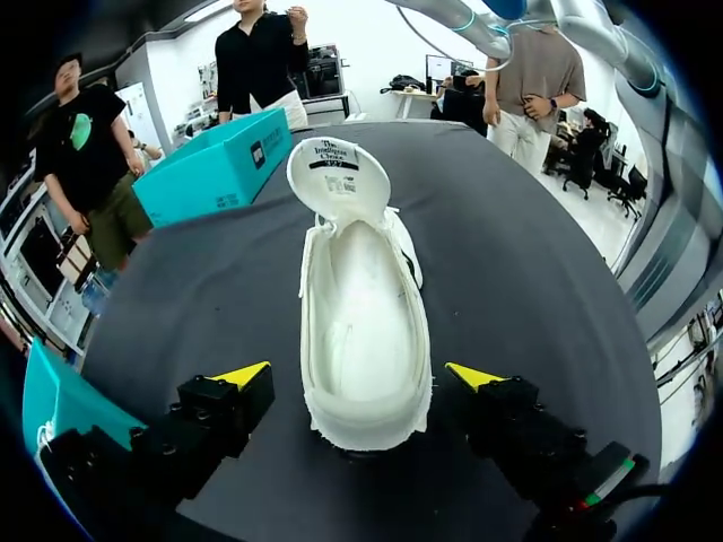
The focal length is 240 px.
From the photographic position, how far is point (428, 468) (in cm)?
13.9

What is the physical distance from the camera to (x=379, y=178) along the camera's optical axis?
14.4cm

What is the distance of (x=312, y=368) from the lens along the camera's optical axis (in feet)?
0.39

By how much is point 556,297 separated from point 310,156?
0.31 metres

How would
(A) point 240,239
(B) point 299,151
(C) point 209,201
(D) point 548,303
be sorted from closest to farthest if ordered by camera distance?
(B) point 299,151 < (D) point 548,303 < (A) point 240,239 < (C) point 209,201

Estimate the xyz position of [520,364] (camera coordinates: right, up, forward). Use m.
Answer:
(0.158, -0.086, 0.184)

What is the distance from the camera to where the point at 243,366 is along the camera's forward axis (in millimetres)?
209

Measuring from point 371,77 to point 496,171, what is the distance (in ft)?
8.82

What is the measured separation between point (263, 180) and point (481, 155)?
554 millimetres

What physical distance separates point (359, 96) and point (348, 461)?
3169 millimetres

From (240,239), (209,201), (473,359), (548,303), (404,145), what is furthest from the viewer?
(404,145)

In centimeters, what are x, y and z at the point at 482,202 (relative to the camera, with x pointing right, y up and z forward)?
(21.5, 12.9, 36.3)

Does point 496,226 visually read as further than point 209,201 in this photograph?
No

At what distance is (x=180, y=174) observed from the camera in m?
0.34

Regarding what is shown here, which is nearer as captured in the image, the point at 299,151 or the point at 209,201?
the point at 299,151

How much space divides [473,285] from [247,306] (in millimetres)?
264

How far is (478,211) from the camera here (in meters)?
0.35

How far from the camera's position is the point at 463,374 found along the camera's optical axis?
0.09 meters

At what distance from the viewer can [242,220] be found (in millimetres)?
380

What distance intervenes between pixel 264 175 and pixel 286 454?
516mm

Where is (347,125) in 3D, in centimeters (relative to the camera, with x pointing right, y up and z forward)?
(-4.6, 56.5, 76.6)

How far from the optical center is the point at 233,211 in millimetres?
407

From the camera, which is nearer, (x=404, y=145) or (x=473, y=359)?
(x=473, y=359)
